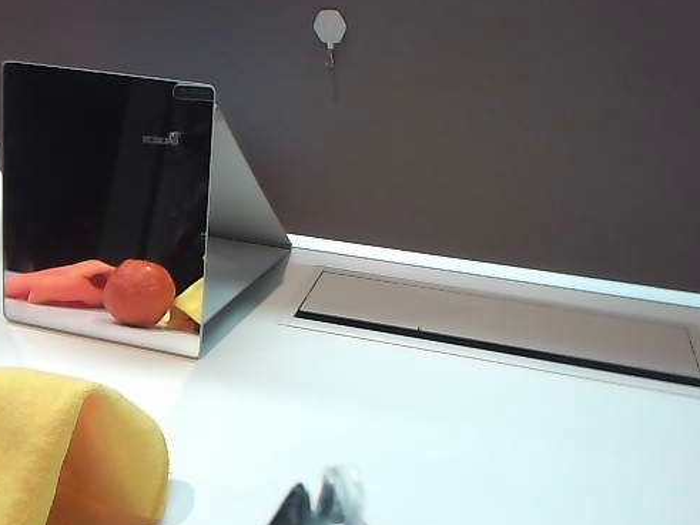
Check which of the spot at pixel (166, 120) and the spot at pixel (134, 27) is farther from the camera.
The spot at pixel (134, 27)
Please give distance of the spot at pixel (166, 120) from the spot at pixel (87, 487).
27.6 cm
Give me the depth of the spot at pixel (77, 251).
57.9 cm
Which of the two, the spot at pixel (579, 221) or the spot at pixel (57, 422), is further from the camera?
The spot at pixel (579, 221)
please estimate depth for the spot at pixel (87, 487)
41.5 cm
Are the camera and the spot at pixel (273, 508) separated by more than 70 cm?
No
